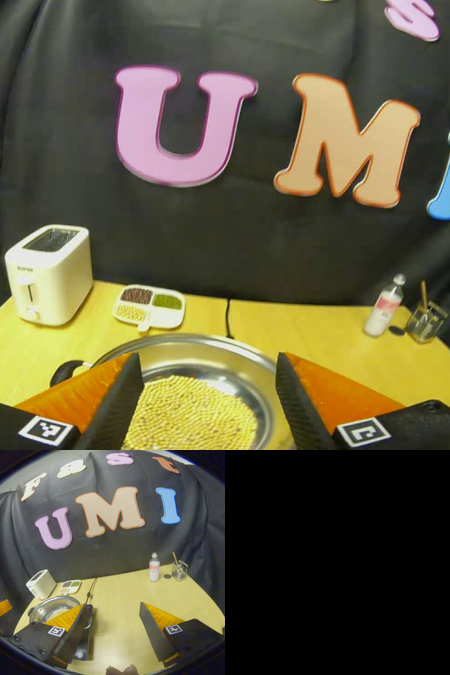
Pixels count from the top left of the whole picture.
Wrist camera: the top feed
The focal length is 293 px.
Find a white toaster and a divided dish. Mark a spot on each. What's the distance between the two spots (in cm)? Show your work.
White toaster: at (49, 272), depth ≈ 45.2 cm
Divided dish: at (150, 307), depth ≈ 62.6 cm
Difference in the image plane ≈ 18.2 cm
Depth difference = 62.6 − 45.2 = 17.4 cm
Straight-line distance = √(difference in the image plane² + depth difference²) = √(18.2² + 17.4²) = 25.2 cm
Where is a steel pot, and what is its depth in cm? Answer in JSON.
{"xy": [211, 353], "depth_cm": 40.2}
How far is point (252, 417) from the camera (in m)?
0.316
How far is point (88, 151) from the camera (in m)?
0.603
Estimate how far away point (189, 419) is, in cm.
30.3
